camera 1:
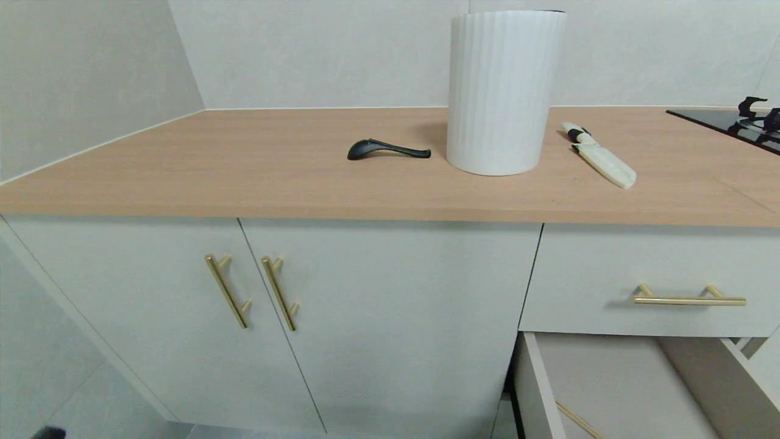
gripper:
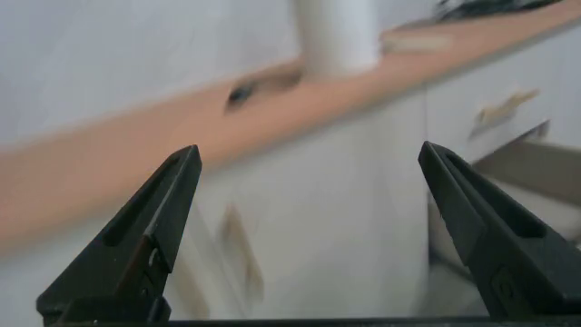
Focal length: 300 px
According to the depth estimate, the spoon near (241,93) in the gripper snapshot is 494 millimetres from the camera.
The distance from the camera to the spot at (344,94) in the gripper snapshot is 395 millimetres.
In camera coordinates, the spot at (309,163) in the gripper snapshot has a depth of 417 millimetres.
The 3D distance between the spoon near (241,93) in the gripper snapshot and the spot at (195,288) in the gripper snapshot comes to 303 millimetres.
